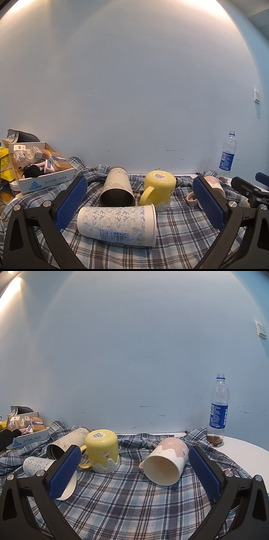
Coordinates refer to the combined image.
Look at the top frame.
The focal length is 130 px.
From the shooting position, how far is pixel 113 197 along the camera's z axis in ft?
0.939

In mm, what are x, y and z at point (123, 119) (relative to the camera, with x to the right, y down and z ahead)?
(-43, -60, 486)

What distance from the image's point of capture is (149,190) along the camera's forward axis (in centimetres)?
27.5

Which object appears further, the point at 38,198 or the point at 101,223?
the point at 38,198

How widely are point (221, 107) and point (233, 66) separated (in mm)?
321

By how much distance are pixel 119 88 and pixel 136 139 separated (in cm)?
21.0

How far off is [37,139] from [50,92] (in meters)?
0.200

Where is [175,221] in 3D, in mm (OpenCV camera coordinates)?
(98, 212, 246)

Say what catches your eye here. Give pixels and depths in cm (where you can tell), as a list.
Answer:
- cream tumbler (117, 190)
- plaid cloth (181, 238): 18.9 cm
- yellow mug (161, 189): 28.0 cm

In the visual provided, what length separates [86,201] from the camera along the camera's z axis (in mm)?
287

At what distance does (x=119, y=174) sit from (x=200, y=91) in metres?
0.497

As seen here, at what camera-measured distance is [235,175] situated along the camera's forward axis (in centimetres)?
62.3

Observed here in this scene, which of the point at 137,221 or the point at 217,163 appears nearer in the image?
the point at 137,221

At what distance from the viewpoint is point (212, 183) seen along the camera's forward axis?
0.294 metres

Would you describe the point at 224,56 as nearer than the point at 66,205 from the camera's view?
No

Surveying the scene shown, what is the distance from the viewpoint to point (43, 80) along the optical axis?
0.412 m

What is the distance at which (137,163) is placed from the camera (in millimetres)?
518

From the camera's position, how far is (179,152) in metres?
0.538
